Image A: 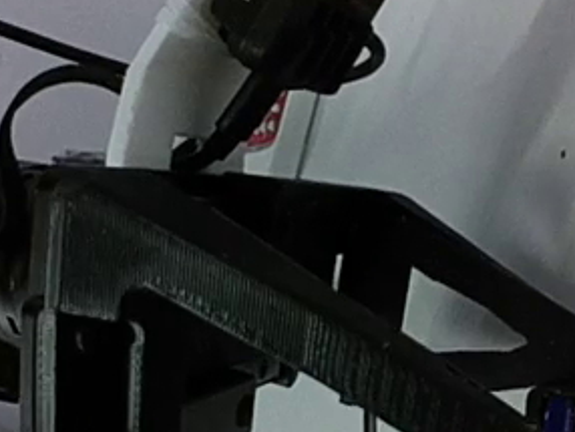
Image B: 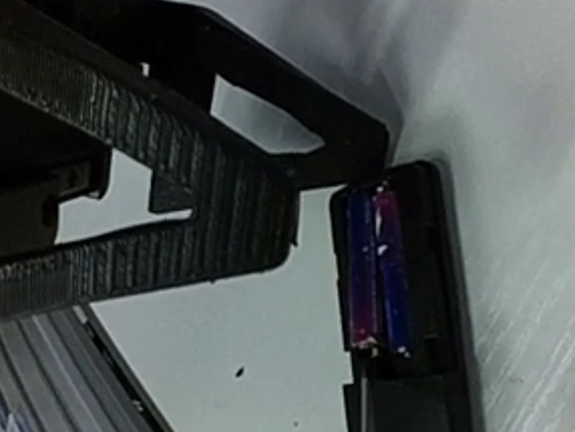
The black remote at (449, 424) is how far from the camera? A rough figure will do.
In this image, the depth of the black remote at (449, 424) is roughly 6in.

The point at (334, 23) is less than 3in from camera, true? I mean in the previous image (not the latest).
No

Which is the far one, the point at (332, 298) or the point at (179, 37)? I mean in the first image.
Of the point at (332, 298) and the point at (179, 37), the one farther from the camera is the point at (179, 37).

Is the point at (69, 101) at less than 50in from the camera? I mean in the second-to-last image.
Yes

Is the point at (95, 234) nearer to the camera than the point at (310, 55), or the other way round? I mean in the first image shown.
Between the point at (310, 55) and the point at (95, 234), the one closer to the camera is the point at (95, 234).

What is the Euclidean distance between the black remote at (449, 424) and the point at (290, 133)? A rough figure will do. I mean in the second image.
The black remote at (449, 424) and the point at (290, 133) sit about 4in from each other.

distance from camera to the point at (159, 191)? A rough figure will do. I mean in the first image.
The distance between the camera and the point at (159, 191) comes out to 4in.

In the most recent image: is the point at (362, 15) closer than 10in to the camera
Yes

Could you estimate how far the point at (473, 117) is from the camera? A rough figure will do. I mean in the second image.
The camera is separated from the point at (473, 117) by 7in.

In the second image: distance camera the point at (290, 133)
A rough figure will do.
Looking through the camera, the point at (290, 133) is about 9in away.

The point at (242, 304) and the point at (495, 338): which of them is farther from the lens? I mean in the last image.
Of the point at (242, 304) and the point at (495, 338), the camera is farther from the point at (242, 304).

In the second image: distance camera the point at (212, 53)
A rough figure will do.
The point at (212, 53) appears at a camera distance of 8in.

